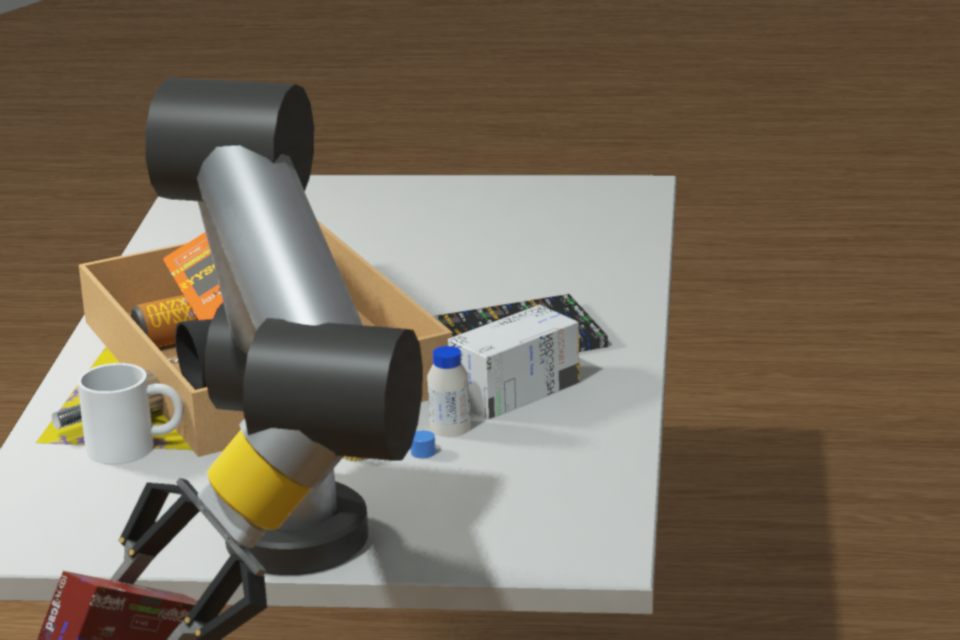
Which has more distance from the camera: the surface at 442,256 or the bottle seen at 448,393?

The surface at 442,256

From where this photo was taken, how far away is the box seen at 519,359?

2.46 m

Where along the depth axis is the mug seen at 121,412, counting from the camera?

2.37 m

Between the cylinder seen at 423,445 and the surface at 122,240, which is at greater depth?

The surface at 122,240

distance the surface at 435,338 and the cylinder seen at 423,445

0.15 m

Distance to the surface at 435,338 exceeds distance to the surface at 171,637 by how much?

0.66 m

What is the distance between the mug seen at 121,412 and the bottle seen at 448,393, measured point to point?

0.34 m

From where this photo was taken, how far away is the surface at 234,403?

2.14 m

